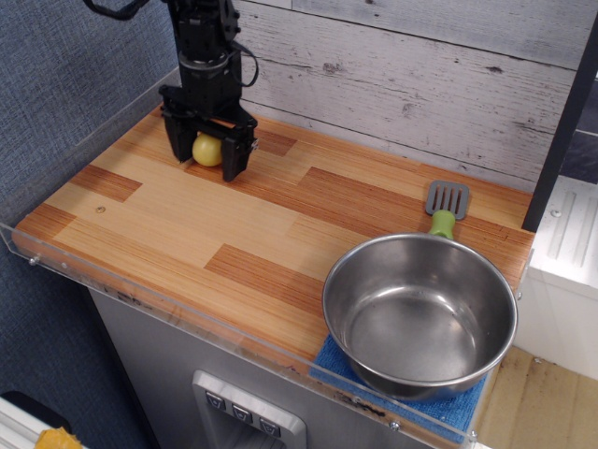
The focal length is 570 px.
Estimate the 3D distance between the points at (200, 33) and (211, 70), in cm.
2.9
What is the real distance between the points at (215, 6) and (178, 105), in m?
0.098
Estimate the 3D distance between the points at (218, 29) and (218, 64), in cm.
2.6
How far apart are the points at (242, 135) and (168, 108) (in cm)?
7.7
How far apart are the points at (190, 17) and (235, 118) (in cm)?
8.7
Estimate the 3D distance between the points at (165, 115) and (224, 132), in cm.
5.8
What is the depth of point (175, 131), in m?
0.513
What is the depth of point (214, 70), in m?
0.452
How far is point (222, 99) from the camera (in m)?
0.486
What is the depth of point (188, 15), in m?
0.435
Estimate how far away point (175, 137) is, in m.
0.517
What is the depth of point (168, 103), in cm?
50.9
